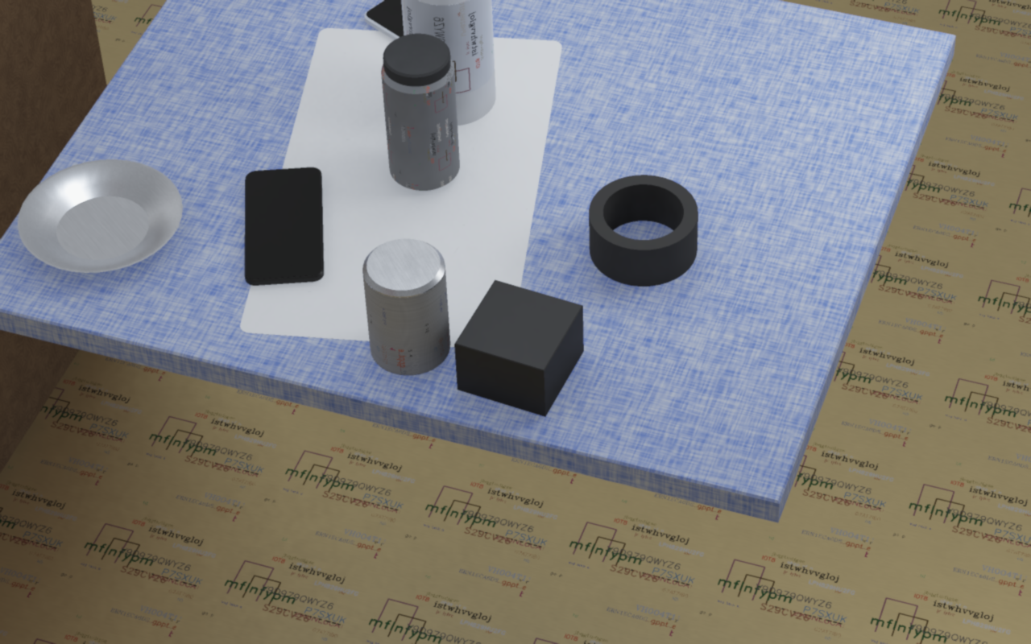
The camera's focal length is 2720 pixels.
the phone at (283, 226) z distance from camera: 2.61m
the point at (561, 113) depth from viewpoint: 2.72m
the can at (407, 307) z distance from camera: 2.41m
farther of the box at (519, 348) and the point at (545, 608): the point at (545, 608)
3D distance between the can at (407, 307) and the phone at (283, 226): 0.25m
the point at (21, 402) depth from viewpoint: 3.28m
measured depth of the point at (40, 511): 3.22m
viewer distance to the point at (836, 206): 2.62m
